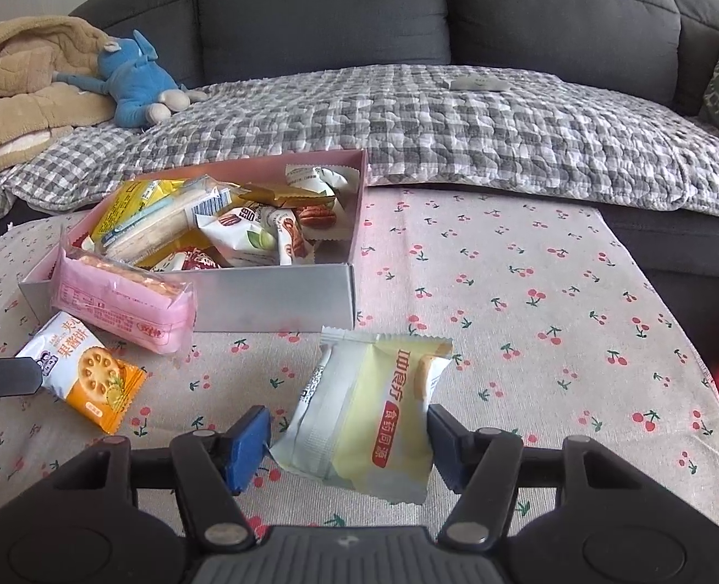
I want to know how far the surface at (253, 131) is from the camera. -> 42.7 centimetres
The surface at (183, 312) is how far from the camera? -> 21.1 centimetres
Camera distance of the surface at (16, 176)? -> 45.9 centimetres
What is the depth value of the surface at (204, 335)? -> 23.8 centimetres
For this image, determine the depth of the surface at (293, 159). -> 36.8 centimetres
the camera and the surface at (403, 357) more than 20 centimetres apart? (Y/N) -> N
